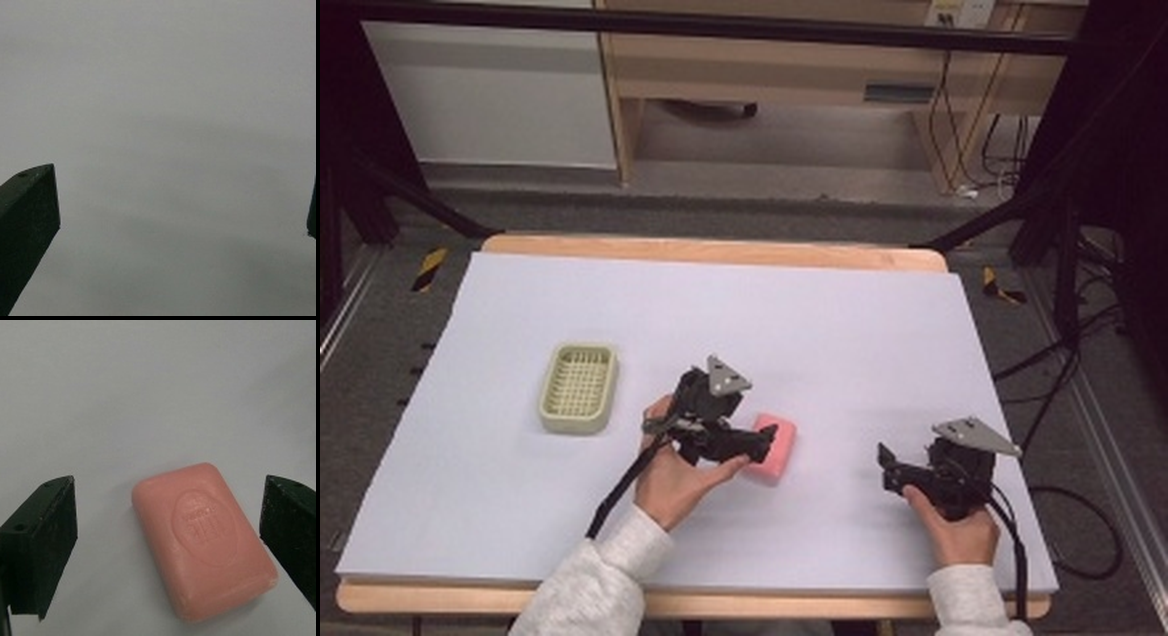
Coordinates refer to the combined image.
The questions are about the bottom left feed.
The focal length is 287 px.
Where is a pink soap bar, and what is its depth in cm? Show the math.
Position in the image: (204, 540)
Endpoints: (177, 470), (232, 608)
Size in pixels = sqrt((232 - 177)^2 + (608 - 470)^2) = 149 px
Actual size ≈ 7.4 cm
Distance from the camera = focal length * actual size / size in pixels = 287 * 7.4 / 149 = 14.3 cm
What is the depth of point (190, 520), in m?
0.145
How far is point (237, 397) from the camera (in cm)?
23.4
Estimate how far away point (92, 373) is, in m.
0.238
